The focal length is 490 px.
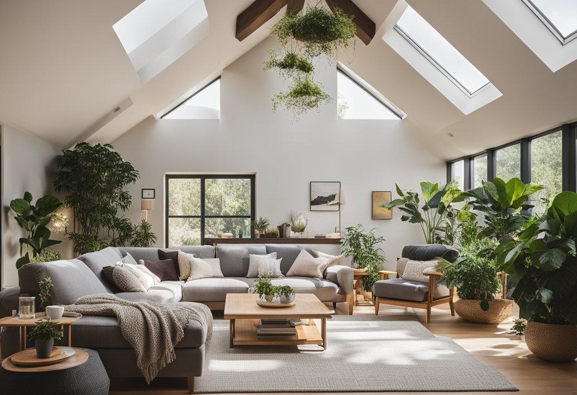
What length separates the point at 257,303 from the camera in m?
4.73

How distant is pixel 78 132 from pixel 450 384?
710 cm

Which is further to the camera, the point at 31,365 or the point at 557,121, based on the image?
the point at 557,121

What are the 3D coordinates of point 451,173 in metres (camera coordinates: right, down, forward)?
(3.17, -0.47, 9.64)

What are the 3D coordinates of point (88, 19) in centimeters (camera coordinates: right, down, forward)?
(-211, -187, 515)

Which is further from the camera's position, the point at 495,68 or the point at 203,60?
the point at 203,60

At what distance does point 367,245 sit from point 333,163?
175cm

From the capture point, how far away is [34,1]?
14.6 ft

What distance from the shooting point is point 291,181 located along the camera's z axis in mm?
9422

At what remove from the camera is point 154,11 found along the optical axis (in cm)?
641

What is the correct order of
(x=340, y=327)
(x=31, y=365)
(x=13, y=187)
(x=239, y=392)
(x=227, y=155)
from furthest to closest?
(x=227, y=155) > (x=13, y=187) > (x=340, y=327) > (x=239, y=392) > (x=31, y=365)

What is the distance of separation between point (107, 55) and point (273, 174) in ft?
13.6

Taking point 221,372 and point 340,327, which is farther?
point 340,327

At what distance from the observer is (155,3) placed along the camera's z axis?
6.33 metres

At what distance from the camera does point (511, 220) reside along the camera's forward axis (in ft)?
19.2

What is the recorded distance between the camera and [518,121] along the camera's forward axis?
22.2 ft

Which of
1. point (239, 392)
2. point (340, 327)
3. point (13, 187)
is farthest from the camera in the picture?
point (13, 187)

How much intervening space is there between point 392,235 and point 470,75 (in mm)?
3475

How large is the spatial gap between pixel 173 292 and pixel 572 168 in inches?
197

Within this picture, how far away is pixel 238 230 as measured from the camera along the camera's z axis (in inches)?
374

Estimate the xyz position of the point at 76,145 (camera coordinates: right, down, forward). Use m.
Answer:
(-3.63, -0.88, 8.30)

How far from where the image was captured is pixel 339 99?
9580 mm

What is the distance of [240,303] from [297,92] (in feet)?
9.39
